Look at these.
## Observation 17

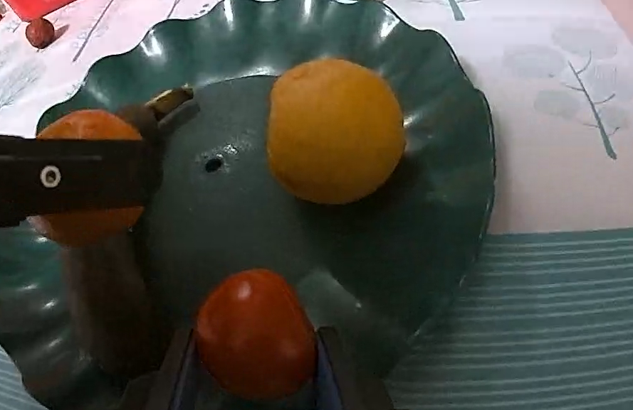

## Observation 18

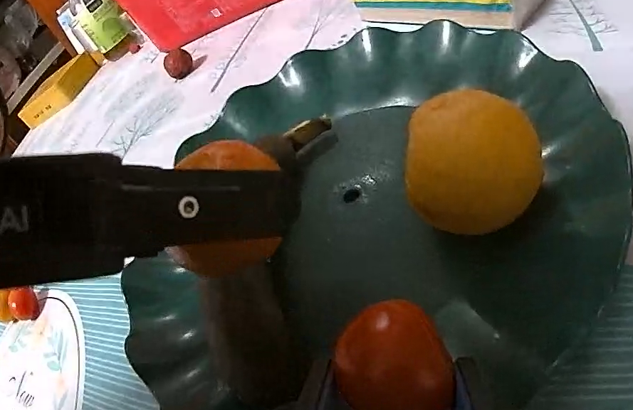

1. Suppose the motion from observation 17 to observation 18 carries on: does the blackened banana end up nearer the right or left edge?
right
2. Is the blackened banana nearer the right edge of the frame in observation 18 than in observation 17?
yes
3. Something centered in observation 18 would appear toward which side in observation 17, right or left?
left
